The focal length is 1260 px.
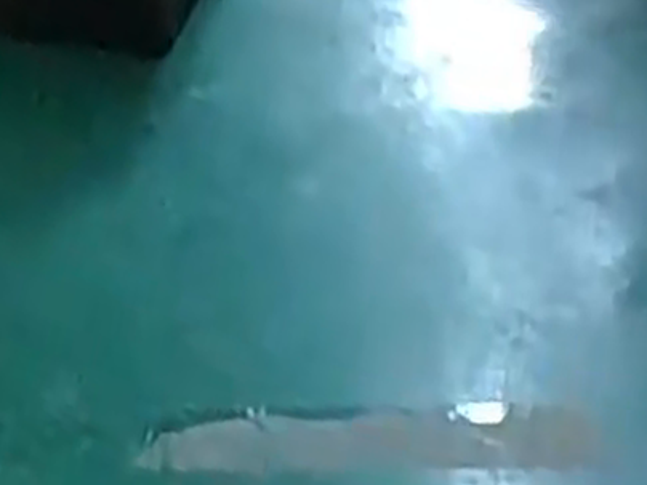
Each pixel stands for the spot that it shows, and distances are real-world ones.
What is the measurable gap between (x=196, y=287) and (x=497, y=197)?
0.363ft

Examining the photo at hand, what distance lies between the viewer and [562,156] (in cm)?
46.8

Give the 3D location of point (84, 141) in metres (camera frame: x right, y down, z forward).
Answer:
(-0.092, -0.039, 0.496)

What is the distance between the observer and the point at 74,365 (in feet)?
1.356

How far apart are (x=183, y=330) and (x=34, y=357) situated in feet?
0.160

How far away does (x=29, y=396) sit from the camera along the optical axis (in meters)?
0.408

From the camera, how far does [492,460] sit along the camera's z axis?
1.229ft

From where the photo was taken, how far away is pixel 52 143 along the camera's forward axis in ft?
1.631

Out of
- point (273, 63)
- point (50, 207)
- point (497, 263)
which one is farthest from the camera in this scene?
point (273, 63)

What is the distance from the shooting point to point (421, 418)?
0.387 meters

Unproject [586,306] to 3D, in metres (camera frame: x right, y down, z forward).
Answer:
(0.087, 0.021, 0.413)

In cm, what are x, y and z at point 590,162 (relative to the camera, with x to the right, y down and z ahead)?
(9.9, -3.0, 46.0)

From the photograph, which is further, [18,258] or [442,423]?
[18,258]

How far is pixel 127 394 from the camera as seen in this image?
15.89 inches

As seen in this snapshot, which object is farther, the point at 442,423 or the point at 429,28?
the point at 429,28

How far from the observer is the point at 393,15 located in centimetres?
53.8

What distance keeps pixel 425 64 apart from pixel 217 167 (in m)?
0.099

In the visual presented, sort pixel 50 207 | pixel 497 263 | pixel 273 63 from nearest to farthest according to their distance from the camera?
pixel 497 263 < pixel 50 207 < pixel 273 63

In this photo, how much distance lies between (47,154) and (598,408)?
235 millimetres

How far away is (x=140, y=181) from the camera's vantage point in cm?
47.6

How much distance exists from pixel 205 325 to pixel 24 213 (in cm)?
9.4

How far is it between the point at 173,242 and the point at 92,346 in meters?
0.053

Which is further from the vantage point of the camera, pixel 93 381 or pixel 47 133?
pixel 47 133
